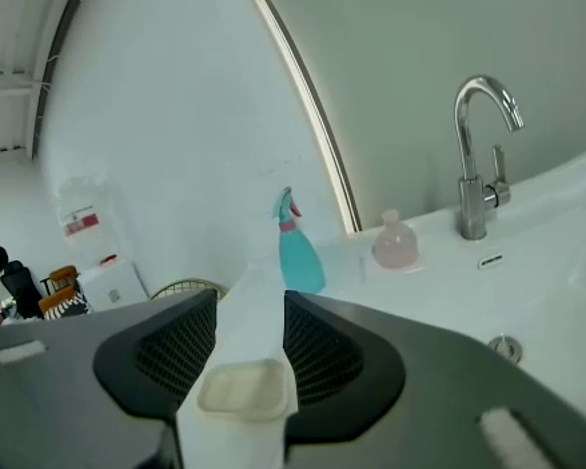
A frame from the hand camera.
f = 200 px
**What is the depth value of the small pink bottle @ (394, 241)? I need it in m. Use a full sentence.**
The small pink bottle @ (394, 241) lies at roughly 0.364 metres from the camera.

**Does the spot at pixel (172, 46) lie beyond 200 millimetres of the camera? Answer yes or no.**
Yes

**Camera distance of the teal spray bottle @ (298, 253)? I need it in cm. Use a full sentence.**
The teal spray bottle @ (298, 253) is at a depth of 38.8 centimetres.

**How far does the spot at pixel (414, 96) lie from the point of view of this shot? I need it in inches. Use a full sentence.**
From the lens, the spot at pixel (414, 96) is about 16.8 inches away.

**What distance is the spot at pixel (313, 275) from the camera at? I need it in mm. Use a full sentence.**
From the lens, the spot at pixel (313, 275) is about 398 millimetres away.

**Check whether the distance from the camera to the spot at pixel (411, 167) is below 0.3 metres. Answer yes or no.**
No

